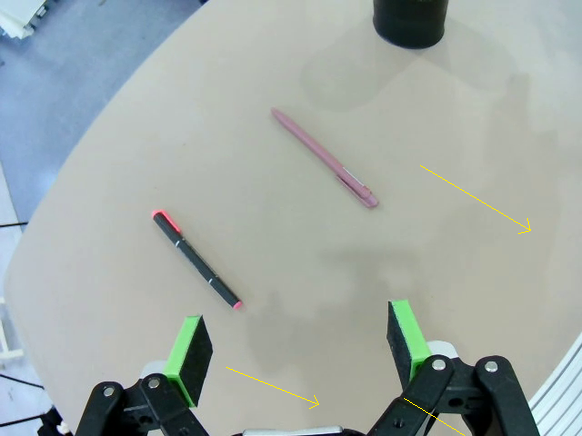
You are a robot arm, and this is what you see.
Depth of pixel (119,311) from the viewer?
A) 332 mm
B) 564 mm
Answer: A
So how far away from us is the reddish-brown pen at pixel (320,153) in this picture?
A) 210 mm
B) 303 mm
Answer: B
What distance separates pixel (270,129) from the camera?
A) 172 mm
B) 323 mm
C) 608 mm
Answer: B
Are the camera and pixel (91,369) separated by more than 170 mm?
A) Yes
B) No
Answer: A
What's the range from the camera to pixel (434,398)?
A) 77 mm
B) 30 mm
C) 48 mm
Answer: A
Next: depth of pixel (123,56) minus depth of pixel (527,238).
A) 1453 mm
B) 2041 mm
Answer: A
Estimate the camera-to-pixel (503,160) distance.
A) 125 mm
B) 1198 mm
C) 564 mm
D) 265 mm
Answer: D
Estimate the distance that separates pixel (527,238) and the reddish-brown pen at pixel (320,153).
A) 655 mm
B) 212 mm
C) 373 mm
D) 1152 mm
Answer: B
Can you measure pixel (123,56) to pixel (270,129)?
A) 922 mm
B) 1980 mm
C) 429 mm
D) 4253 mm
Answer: B
